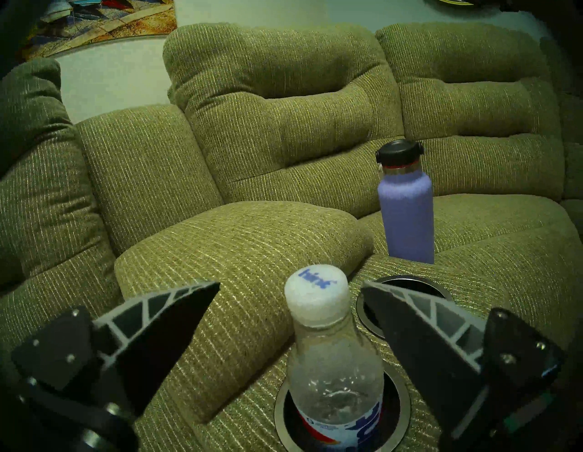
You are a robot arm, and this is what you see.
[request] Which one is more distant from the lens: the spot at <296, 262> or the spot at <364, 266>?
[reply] I think the spot at <364, 266>.
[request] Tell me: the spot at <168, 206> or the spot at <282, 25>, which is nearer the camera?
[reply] Closer: the spot at <168, 206>
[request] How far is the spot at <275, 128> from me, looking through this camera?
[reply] Somewhere near 56.9 cm.
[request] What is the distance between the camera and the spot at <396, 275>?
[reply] Estimated at 28.6 cm.
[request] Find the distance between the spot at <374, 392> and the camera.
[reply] Somewhere near 12.1 cm.
